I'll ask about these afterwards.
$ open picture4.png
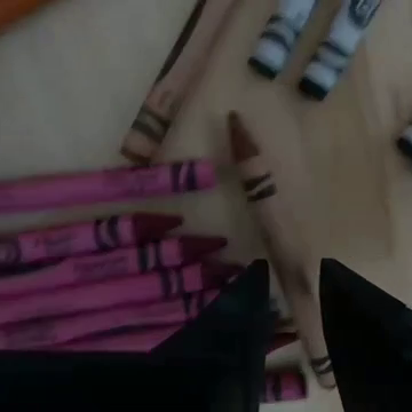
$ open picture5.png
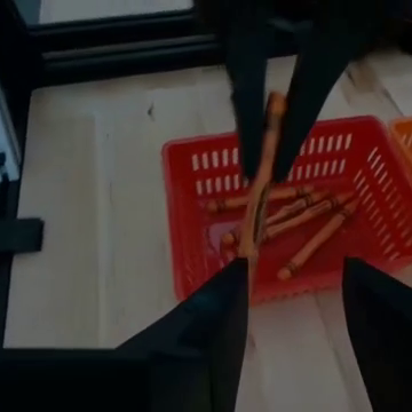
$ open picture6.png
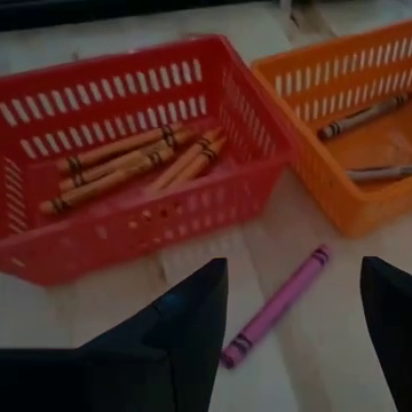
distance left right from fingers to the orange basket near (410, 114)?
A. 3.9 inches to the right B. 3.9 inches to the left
A
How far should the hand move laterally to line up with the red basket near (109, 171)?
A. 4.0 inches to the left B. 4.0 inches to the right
A
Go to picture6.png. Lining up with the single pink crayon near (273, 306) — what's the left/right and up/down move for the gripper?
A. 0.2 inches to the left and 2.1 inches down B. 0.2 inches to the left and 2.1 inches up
A
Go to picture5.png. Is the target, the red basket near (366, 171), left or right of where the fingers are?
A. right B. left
A
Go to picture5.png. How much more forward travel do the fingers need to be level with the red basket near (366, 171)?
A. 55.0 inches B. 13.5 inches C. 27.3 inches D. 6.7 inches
D
